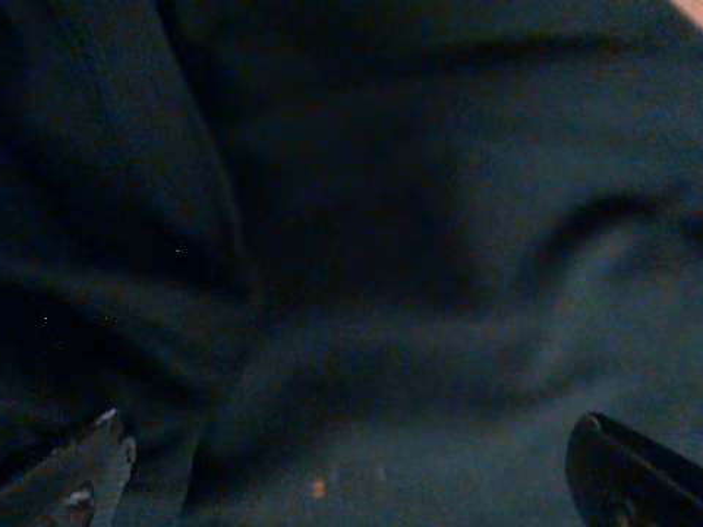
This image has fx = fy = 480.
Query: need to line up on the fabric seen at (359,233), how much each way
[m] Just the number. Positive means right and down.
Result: [0.003, -0.025]
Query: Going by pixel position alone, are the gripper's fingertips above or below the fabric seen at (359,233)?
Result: below
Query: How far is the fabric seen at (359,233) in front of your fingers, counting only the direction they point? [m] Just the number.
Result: 0.046
